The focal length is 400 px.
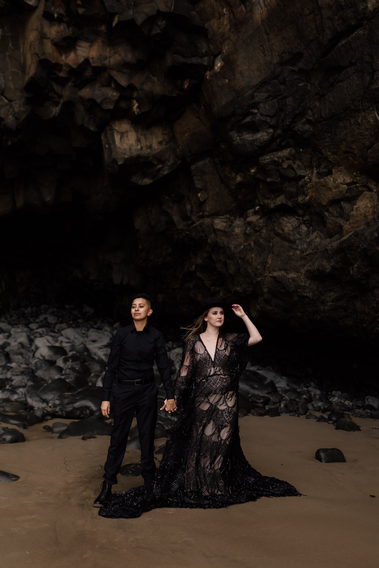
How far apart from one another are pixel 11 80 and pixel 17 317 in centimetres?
766

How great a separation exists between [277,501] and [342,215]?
4.26 m

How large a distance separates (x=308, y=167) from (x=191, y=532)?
5465mm

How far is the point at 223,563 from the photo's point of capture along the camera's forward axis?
2.49m

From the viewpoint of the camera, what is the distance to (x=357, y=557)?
246 cm

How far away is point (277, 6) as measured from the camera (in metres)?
6.18

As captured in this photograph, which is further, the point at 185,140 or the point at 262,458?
the point at 185,140

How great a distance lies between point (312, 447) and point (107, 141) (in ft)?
22.6

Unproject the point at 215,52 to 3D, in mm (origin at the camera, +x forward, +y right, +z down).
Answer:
(7090, 466, -4129)

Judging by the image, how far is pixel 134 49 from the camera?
758 centimetres

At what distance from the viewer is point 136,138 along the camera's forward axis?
8320 mm

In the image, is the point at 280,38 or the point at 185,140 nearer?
the point at 280,38

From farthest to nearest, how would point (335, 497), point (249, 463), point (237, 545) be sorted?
point (249, 463) → point (335, 497) → point (237, 545)

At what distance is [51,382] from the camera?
7.07m

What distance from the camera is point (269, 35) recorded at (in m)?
6.38

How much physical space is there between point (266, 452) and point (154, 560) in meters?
2.35

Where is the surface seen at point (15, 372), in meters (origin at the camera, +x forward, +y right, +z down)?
(8.09, -3.54, 1.80)

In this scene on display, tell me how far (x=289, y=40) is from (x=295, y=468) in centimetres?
610

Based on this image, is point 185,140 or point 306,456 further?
point 185,140

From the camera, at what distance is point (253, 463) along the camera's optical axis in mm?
4266

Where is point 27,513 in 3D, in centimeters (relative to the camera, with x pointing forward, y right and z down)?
(310, -126, 179)

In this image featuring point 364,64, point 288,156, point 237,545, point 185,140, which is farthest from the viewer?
point 185,140

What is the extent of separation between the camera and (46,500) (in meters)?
3.38
